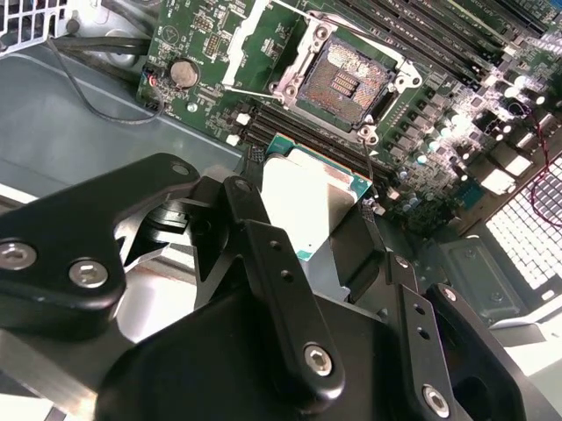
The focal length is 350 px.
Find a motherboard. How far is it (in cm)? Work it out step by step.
Location: (437, 88)
Edges: (175, 117), (554, 117)
Size in pixels = 554 - 175 = 379 px
True size ≈ 30.0 cm
Depth = focal length × true size / size in pixels = 350 × 30.0 / 379 = 27.7 cm
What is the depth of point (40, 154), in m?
0.194
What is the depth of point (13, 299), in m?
0.055
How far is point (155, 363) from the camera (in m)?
0.059
